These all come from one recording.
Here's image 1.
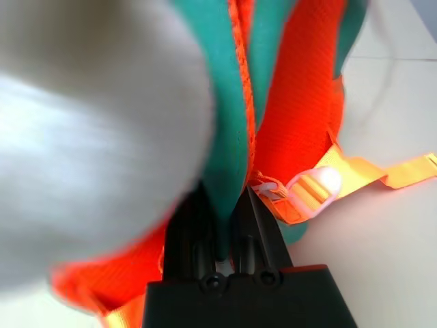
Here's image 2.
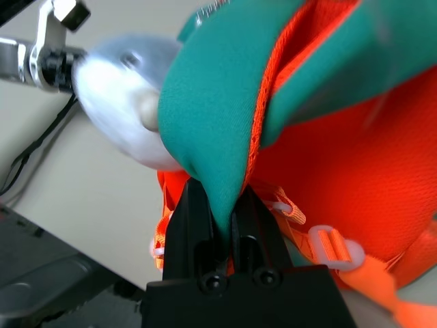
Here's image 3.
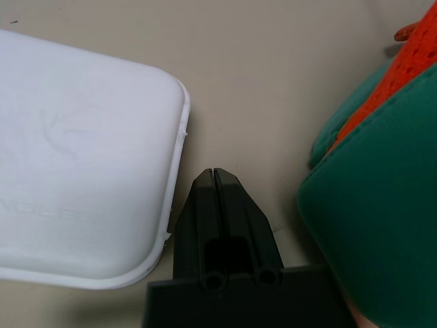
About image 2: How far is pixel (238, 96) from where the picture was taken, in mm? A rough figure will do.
Approximately 84 mm.
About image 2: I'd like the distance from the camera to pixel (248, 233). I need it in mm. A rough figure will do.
Estimated at 84 mm.
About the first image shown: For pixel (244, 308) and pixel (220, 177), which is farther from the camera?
Pixel (220, 177) is further.
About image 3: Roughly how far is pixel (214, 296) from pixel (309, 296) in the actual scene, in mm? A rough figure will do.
I'd say 23 mm.
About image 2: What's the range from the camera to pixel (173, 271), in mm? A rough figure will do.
It's 74 mm away.
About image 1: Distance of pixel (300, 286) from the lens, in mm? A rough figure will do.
The camera is 65 mm from pixel (300, 286).
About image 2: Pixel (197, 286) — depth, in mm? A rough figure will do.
That's 66 mm.
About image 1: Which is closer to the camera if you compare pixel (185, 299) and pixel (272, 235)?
That's pixel (185, 299).
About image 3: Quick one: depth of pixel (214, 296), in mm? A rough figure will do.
It's 65 mm away.
